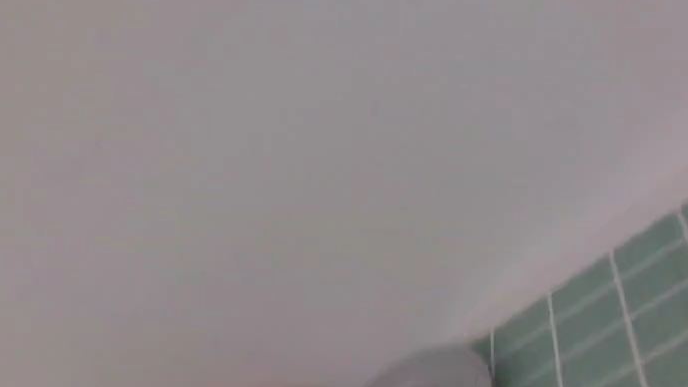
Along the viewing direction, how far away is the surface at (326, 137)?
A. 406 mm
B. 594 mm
B
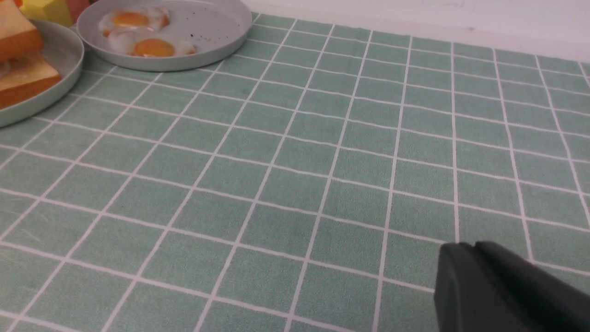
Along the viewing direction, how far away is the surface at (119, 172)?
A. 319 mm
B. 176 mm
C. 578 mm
A
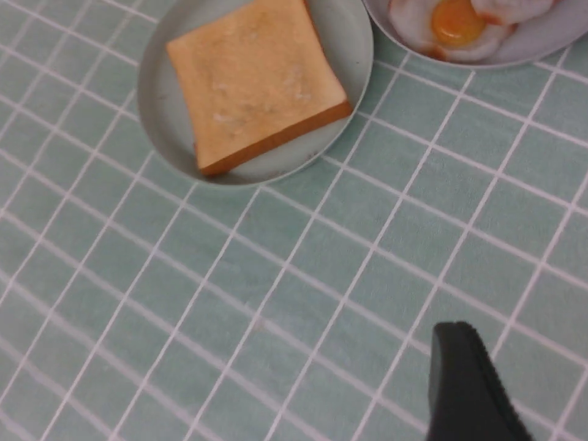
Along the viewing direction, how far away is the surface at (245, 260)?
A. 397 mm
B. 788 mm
A
